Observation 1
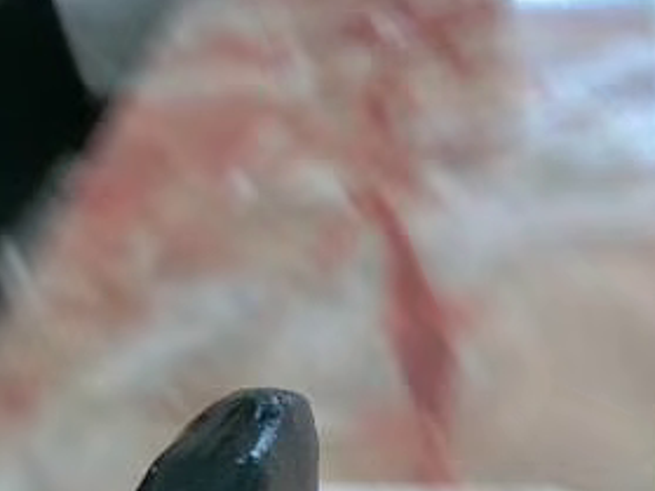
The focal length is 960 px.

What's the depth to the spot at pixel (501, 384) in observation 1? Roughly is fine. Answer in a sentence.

The depth of the spot at pixel (501, 384) in observation 1 is 0.27 metres.

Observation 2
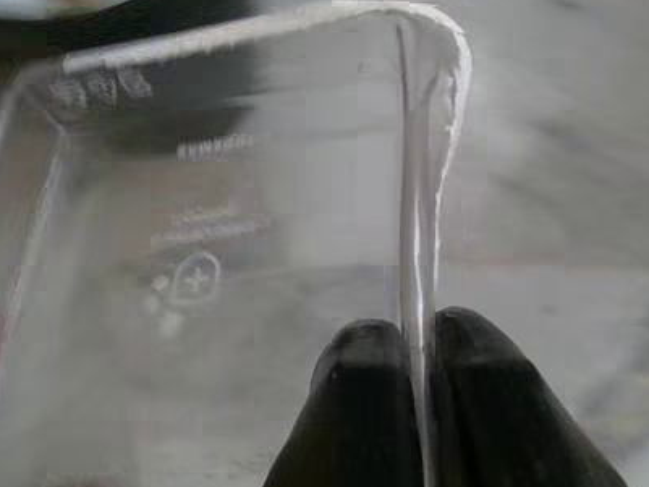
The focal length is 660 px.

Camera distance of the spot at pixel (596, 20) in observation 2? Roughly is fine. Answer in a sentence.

Along the camera's viewing axis, the spot at pixel (596, 20) in observation 2 is 0.82 metres out.

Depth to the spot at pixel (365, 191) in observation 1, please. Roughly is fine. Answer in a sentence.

The depth of the spot at pixel (365, 191) in observation 1 is 0.40 metres.

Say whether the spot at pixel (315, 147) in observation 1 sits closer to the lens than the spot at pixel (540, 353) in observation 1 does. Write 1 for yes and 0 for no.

0

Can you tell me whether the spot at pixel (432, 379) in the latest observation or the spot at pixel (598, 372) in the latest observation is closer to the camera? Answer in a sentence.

Checking the spot at pixel (432, 379) in the latest observation against the spot at pixel (598, 372) in the latest observation, the one with less depth is the spot at pixel (432, 379) in the latest observation.

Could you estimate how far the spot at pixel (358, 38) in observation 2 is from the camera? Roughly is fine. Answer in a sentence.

In camera coordinates, the spot at pixel (358, 38) in observation 2 has a depth of 0.13 metres.

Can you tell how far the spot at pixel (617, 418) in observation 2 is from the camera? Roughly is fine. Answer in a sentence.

Along the camera's viewing axis, the spot at pixel (617, 418) in observation 2 is 0.64 metres out.

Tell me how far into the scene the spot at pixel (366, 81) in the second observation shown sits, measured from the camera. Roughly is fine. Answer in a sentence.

Along the camera's viewing axis, the spot at pixel (366, 81) in the second observation shown is 0.14 metres out.

